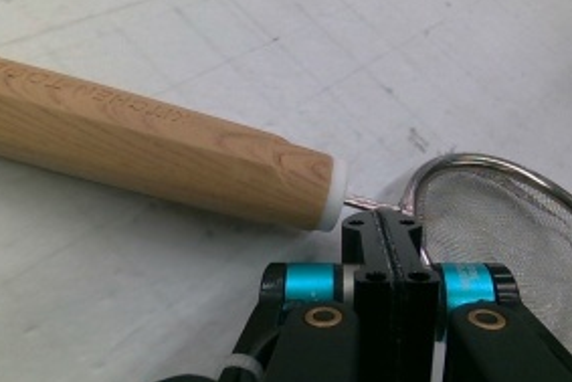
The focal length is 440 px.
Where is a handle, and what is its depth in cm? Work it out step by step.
Pixel: (120, 140)
Opposite edges: (107, 183), (131, 93)
Size in the image = √((131 - 107)² + (183 - 93)²) = 93 px
Real size ≈ 2.0 cm
Distance from the camera = focal length × real size / size in the image = 440 × 2.0 / 93 = 9.5 cm
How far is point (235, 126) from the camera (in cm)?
9.7
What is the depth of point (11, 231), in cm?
8.9
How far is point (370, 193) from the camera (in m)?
0.122
